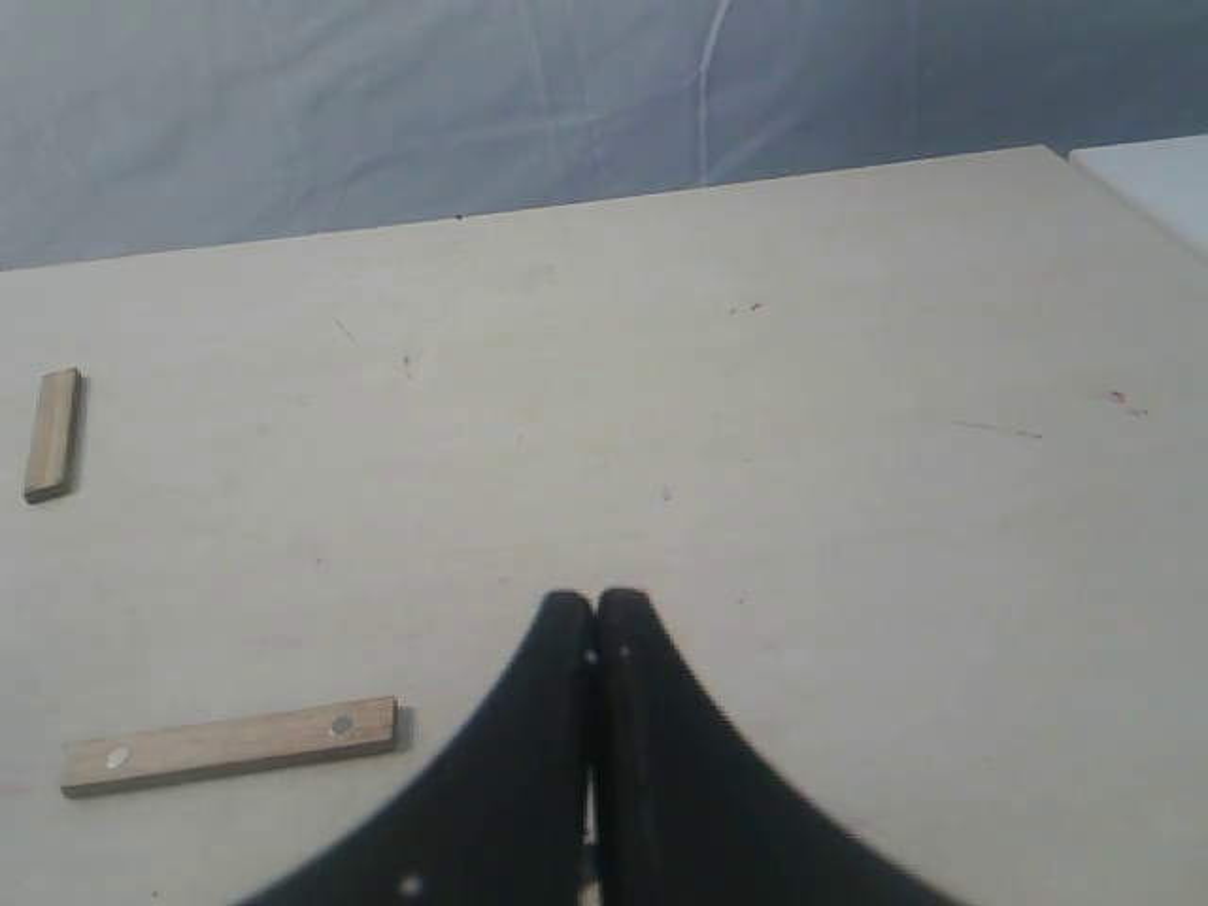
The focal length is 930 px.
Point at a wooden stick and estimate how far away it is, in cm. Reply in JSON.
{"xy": [353, 727], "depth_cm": 32.4}
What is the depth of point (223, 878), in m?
0.29
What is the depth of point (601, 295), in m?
0.58
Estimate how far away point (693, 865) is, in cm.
6.2
